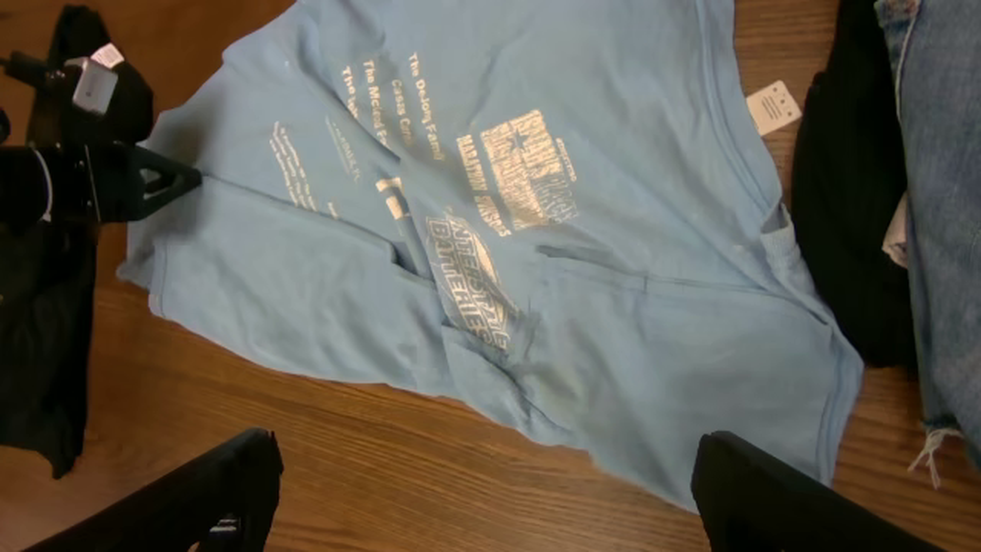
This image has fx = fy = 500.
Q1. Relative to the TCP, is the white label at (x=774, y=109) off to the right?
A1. Yep

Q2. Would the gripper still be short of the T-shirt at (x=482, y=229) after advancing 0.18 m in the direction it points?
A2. Yep

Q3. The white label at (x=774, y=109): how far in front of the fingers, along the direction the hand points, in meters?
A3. Around 0.241 m forward.

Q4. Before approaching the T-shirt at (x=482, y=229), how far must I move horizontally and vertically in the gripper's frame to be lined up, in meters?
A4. It's 0.005 m left and 0.054 m down.

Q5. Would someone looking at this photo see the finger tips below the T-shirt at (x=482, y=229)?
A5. Yep.

